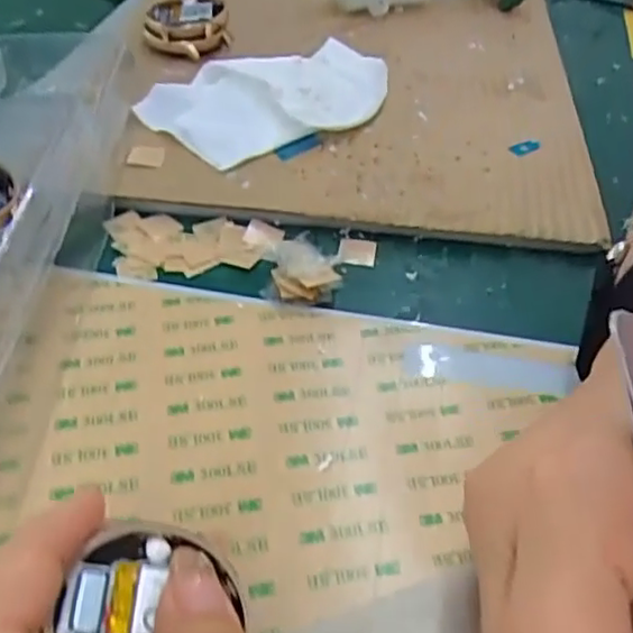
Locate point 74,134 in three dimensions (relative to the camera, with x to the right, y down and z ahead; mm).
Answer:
(-97, -73, 291)

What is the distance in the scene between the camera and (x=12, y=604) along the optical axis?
0.429 feet

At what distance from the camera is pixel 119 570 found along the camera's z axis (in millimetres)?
159

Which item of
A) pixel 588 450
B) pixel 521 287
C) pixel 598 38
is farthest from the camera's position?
pixel 598 38

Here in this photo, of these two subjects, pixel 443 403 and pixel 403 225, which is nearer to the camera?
pixel 443 403

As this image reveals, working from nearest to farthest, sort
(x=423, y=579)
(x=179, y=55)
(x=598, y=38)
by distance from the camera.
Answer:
(x=423, y=579), (x=179, y=55), (x=598, y=38)

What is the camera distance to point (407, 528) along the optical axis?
21.3 centimetres

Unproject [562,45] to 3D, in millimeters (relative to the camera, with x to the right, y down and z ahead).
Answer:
(152, -167, 442)

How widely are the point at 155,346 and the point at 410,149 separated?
156 millimetres

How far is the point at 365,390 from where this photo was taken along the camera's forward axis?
250 mm

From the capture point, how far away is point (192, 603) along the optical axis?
14.9cm

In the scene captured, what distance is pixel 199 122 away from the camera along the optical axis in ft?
1.12

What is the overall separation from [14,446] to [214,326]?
7.9cm

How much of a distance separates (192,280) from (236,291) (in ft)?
0.06

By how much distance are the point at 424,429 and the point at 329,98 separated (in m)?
0.18

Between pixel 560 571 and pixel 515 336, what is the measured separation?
0.471 feet

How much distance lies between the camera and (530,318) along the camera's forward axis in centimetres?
27.8

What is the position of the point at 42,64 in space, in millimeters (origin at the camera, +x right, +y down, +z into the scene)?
(-144, -132, 380)

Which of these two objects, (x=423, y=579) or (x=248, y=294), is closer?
(x=423, y=579)

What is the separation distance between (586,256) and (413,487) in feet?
0.46

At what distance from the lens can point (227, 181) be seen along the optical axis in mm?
317

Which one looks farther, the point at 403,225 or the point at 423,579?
the point at 403,225

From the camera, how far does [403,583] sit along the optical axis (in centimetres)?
20.0
